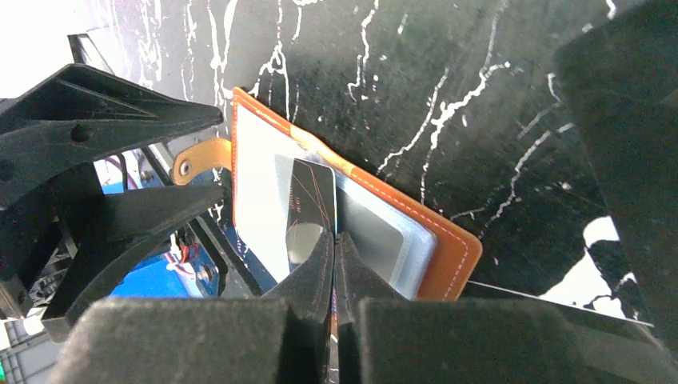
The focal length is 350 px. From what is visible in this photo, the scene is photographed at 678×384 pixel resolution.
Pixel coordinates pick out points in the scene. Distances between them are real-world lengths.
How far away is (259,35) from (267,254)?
12.5cm

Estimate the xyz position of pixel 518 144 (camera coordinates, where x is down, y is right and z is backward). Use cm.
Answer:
(-1.4, 5.0, -9.6)

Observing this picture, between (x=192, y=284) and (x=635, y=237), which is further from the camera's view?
(x=192, y=284)

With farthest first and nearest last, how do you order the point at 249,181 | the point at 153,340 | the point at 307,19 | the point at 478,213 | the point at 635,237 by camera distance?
1. the point at 249,181
2. the point at 307,19
3. the point at 478,213
4. the point at 635,237
5. the point at 153,340

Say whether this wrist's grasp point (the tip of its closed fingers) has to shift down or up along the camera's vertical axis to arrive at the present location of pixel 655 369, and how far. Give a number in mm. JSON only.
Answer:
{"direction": "down", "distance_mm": 26}

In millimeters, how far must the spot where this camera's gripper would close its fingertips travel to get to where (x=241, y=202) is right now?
101

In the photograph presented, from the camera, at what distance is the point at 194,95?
0.246 meters

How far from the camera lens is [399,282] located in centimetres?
14.1

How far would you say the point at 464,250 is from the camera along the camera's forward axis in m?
0.118

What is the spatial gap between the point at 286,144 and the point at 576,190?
4.86 inches

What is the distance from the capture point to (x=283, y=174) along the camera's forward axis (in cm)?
18.0

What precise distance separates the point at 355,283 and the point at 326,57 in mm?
94

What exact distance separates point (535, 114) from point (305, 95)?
0.097 metres

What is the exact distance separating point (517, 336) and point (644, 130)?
0.073 m

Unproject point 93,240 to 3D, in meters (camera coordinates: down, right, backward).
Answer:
(0.025, -0.140, -0.195)

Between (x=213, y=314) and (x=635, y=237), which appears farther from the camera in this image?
(x=635, y=237)

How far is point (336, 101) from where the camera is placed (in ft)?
0.471

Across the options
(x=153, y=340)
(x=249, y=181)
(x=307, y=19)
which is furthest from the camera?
(x=249, y=181)

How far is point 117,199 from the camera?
0.224m

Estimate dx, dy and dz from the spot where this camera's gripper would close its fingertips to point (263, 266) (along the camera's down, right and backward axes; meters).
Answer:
(0.032, -0.053, -0.102)

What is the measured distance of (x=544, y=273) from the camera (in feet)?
0.335

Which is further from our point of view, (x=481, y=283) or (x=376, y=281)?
(x=481, y=283)

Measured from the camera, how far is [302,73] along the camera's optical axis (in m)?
0.154

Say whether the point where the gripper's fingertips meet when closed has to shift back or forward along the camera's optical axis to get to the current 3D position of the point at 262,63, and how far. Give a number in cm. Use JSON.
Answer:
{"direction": "forward", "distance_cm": 2.4}

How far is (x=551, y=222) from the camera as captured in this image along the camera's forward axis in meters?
0.096

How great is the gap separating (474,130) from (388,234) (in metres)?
0.053

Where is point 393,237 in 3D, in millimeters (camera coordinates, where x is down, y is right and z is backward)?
(16, 21, -136)
